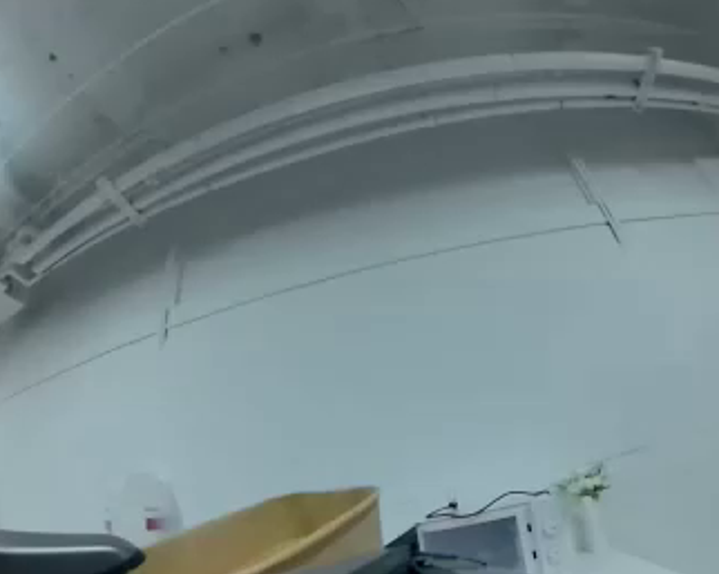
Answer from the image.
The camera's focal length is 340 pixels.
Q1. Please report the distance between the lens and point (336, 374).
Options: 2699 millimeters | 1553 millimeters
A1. 1553 millimeters

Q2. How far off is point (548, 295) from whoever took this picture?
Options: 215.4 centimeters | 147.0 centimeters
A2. 147.0 centimeters

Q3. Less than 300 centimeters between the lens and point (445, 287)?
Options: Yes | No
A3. Yes

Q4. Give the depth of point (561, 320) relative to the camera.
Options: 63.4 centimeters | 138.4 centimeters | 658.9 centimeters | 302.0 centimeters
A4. 138.4 centimeters

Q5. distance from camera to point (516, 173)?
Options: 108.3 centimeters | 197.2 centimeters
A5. 197.2 centimeters

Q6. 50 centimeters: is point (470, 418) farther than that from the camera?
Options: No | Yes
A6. Yes

